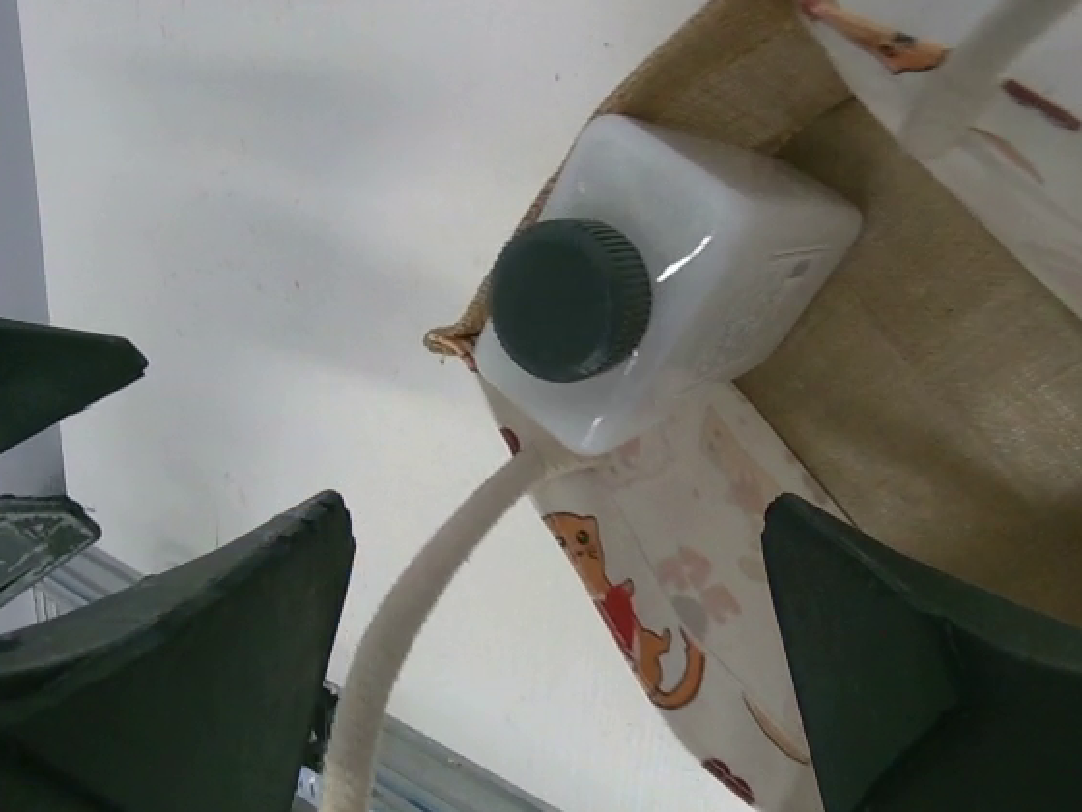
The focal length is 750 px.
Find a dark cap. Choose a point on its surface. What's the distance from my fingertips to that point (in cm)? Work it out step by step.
Where the fingertips would meet: pixel (557, 508), depth ≈ 14.9 cm
Dark cap: pixel (569, 283), depth ≈ 16.2 cm
Ahead = object depth − fingertip depth = 16.2 − 14.9 = 1.3 cm
Right of the fingertips ≈ 0.2 cm
Down from the fingertips ≈ -4.7 cm
Distance = √(ahead² + right² + down²) = √(1.3² + 0.2² + (-4.7)²) = 4.9 cm
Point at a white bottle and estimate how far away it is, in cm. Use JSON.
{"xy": [675, 254], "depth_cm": 16.5}
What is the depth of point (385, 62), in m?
0.392
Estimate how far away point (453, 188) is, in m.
0.388
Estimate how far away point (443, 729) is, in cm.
47.7
